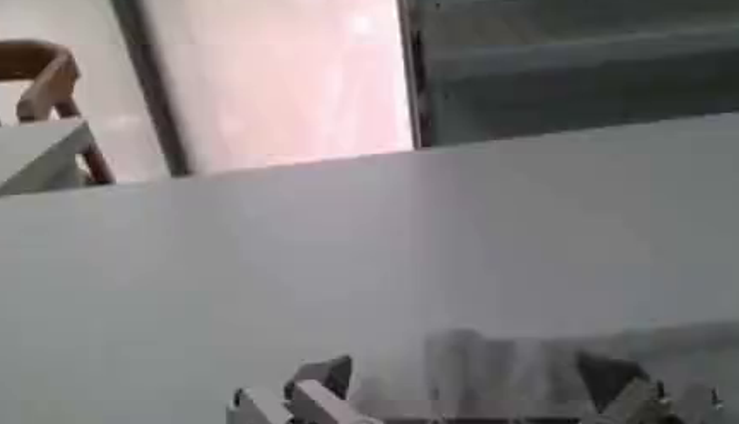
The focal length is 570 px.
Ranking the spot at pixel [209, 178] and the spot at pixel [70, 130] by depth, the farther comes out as the spot at pixel [70, 130].
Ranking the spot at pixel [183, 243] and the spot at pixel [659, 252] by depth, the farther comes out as the spot at pixel [183, 243].
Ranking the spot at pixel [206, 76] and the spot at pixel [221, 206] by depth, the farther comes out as the spot at pixel [206, 76].
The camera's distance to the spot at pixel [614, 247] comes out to 28.6 centimetres.
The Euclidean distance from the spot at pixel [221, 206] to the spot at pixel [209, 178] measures 5.1 centimetres.
